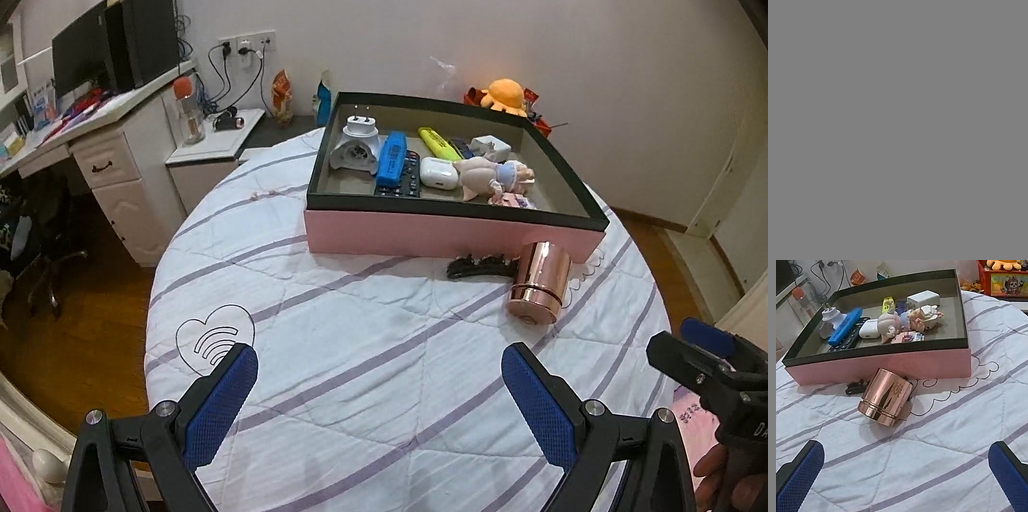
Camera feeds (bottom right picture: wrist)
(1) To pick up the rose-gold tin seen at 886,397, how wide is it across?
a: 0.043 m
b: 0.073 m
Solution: a
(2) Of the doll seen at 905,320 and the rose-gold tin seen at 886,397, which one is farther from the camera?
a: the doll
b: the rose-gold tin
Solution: a
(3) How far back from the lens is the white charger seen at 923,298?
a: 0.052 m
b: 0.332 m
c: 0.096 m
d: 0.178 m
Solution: b
